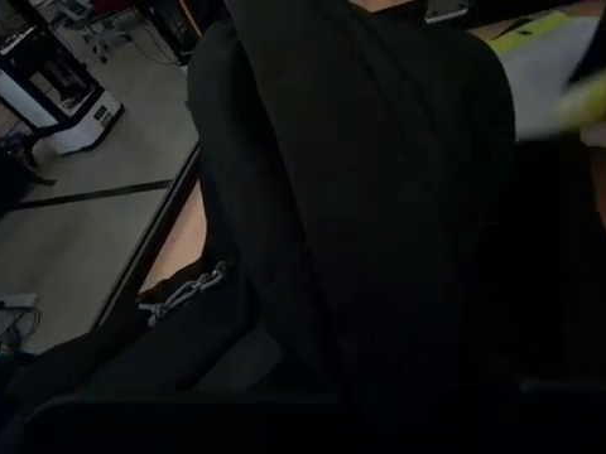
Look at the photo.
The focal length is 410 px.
more distant: the spot at pixel column 160, row 222 or the spot at pixel column 148, row 69 = spot at pixel column 148, row 69
the spot at pixel column 142, row 150 depth (m) = 2.79
range delta the spot at pixel column 139, row 43 minus the spot at pixel column 47, row 197 (m) = 1.09
viewer distance to the spot at pixel column 77, row 128 (m) = 3.10
estimated depth of the spot at pixel column 131, row 155 (m) = 2.81
